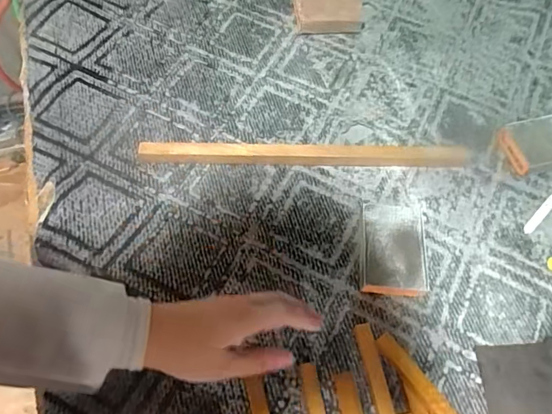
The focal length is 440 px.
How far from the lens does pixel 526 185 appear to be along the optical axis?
555mm

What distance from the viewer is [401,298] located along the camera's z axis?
18.94 inches

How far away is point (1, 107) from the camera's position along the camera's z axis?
1.45 meters

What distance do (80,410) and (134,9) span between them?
0.57 meters

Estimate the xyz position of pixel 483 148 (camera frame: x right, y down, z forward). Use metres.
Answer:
(0.278, -0.078, 0.576)

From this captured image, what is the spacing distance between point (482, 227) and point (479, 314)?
108mm

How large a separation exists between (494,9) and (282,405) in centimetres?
69.6

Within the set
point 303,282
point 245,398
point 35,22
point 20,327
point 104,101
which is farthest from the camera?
point 35,22

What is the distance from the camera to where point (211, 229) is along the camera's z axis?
1.693 feet

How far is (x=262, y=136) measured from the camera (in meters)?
0.58

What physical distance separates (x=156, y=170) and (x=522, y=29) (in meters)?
0.61

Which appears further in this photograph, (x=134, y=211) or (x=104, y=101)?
(x=104, y=101)

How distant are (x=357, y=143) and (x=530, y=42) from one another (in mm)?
358

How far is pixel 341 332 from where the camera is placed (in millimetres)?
462

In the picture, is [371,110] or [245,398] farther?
[371,110]

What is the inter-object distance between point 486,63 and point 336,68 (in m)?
0.23

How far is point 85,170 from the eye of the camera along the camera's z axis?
54.1cm

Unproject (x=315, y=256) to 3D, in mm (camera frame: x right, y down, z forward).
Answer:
(46, 57, 502)

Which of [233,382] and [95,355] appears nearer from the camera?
[95,355]

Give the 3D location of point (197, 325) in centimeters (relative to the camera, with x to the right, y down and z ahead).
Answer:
(-6.6, 10.0, 37.5)

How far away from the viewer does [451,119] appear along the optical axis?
604 mm

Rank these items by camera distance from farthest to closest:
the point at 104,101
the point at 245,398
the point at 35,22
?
the point at 35,22, the point at 104,101, the point at 245,398

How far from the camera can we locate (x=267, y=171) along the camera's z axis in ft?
1.81
